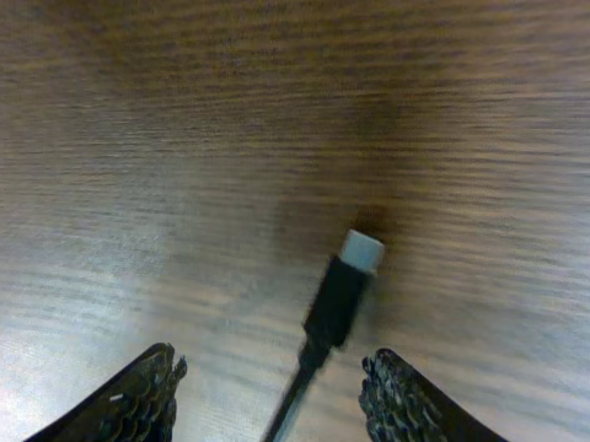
estimated depth of the spot at pixel column 370, row 319 ... 4.0 inches
camera proximity the spot at pixel column 127, row 314 vs the spot at pixel column 52, row 127 ... the spot at pixel column 52, row 127
depth order the spot at pixel column 301, row 194 vs the spot at pixel column 440, row 23 - farther ... the spot at pixel column 301, row 194
Euclidean distance the spot at pixel column 127, row 314 to the spot at pixel column 370, row 319 ... 3.5 inches
the spot at pixel column 145, row 141 distance to camera ... 4.2 inches
the spot at pixel column 269, row 249 distance from viewpoint ... 4.1 inches
